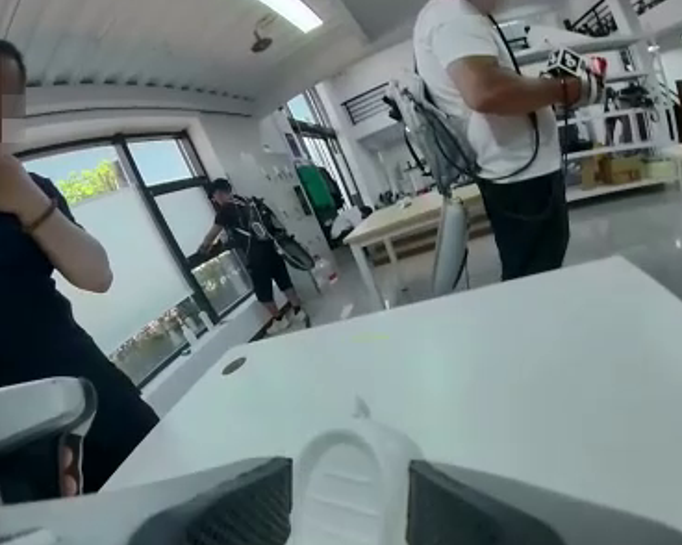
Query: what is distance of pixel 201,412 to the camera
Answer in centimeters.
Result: 40.7
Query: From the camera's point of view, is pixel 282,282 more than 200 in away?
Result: No
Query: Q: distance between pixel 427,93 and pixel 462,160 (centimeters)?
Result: 23.0
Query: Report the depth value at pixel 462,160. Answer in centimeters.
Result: 77.9
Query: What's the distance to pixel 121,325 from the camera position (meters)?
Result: 2.039
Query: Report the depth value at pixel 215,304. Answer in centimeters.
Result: 295.0
